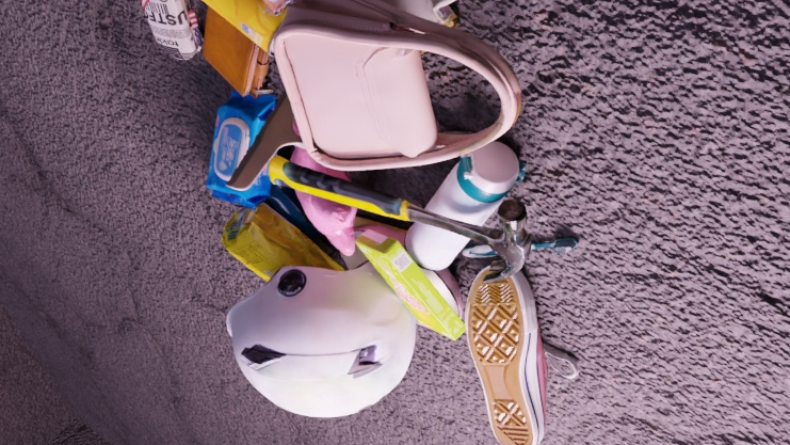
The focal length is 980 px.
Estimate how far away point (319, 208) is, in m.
1.203
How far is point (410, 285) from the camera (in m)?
1.205
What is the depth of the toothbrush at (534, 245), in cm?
113.6
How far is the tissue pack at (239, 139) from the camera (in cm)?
132.2
